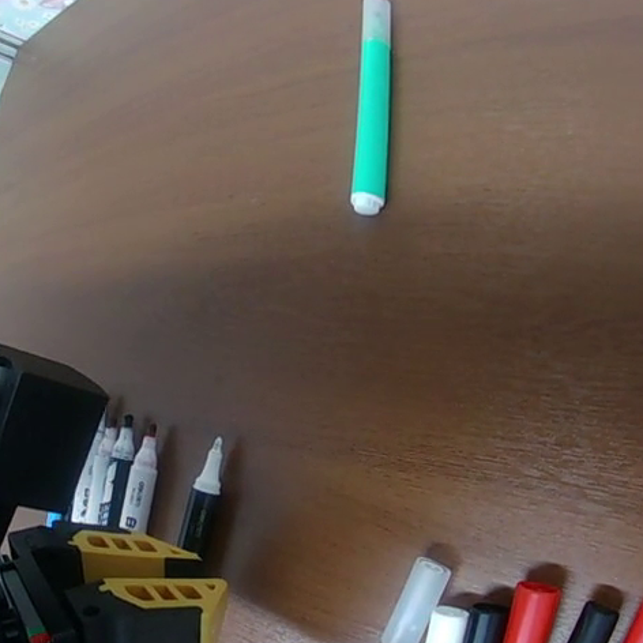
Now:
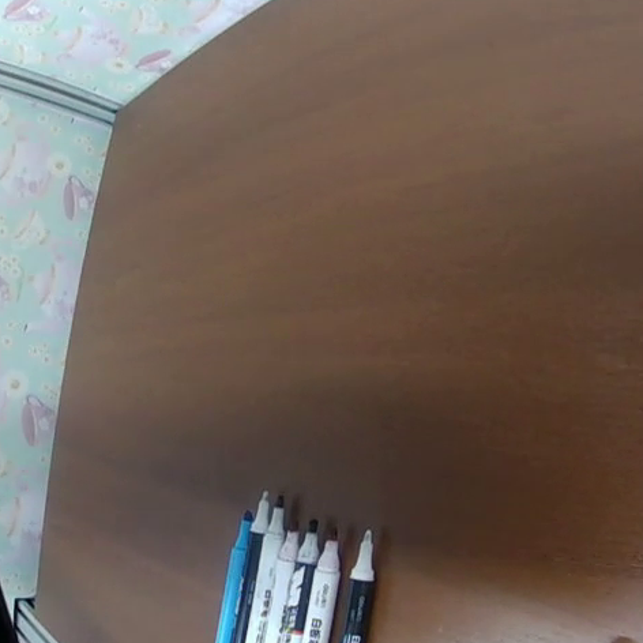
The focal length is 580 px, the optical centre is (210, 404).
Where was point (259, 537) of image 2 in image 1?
hidden
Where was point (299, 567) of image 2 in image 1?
[112, 462]
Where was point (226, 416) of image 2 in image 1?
[68, 321]
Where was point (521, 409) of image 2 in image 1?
[330, 296]
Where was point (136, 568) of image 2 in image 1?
out of view
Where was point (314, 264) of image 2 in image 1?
[155, 172]
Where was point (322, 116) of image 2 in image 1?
[185, 38]
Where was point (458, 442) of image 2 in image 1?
[267, 331]
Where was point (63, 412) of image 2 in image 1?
out of view
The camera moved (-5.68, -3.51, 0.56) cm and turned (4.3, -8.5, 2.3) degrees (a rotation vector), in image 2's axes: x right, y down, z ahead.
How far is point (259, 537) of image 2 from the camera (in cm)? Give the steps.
In image 1: hidden, so can't triangulate
Depth by eye ≈ 36.3 cm
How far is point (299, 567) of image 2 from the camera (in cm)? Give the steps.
In image 1: (112, 462)
Lens distortion: too large to triangulate
Depth by eye ≈ 32.8 cm
